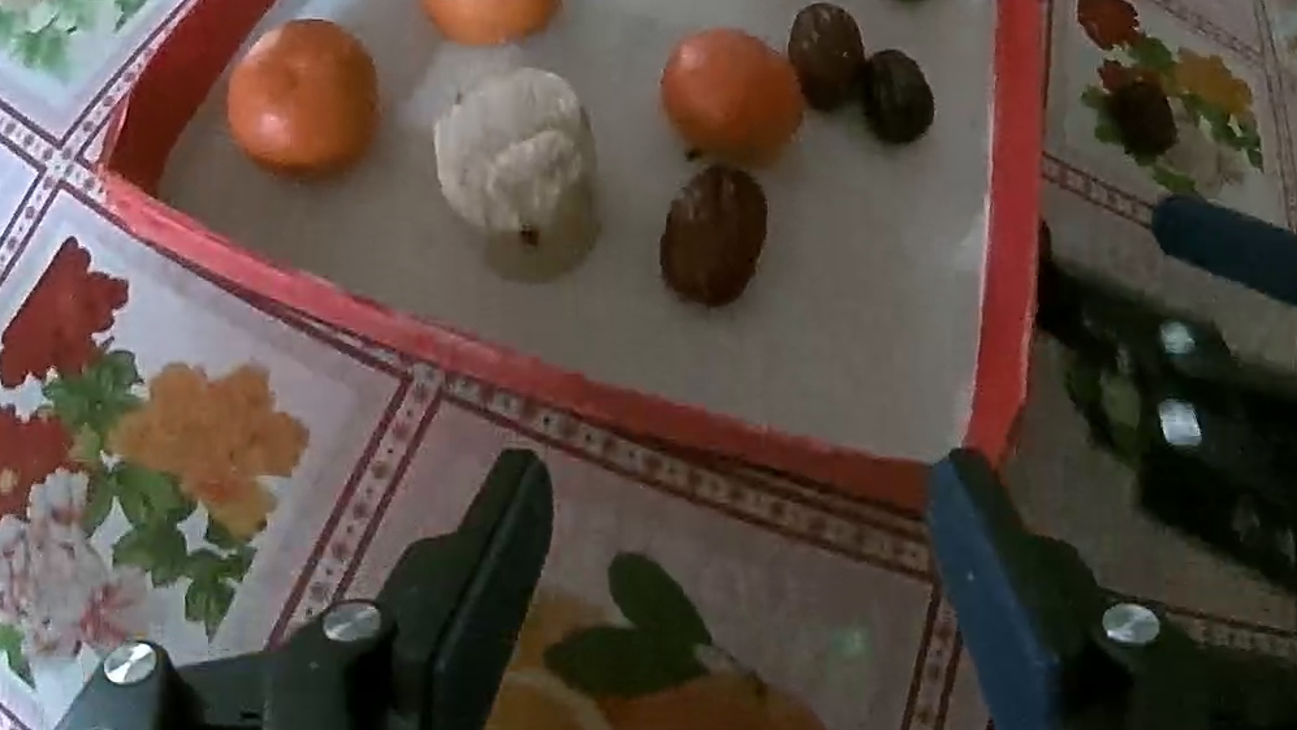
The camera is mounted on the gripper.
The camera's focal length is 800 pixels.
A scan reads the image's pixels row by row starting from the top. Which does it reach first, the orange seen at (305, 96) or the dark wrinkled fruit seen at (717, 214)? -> the orange
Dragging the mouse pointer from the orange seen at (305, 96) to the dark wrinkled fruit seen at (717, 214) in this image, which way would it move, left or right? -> right
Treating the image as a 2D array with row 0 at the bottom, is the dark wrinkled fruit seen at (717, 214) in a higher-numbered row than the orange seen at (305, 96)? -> no
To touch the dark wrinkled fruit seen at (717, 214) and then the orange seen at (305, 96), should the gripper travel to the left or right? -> left
